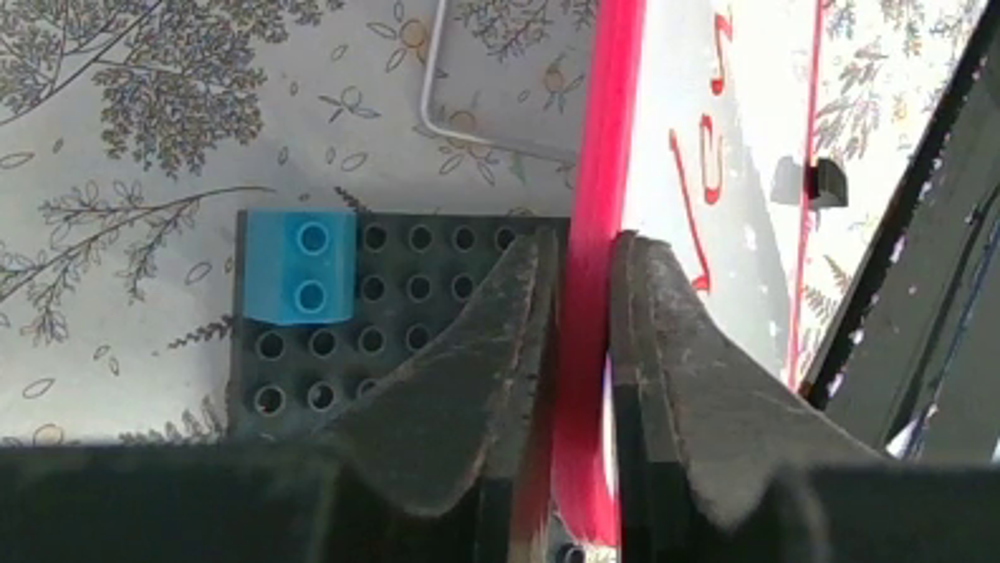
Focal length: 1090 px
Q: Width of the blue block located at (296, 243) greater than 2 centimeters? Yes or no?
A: yes
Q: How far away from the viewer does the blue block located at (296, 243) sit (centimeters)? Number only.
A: 30
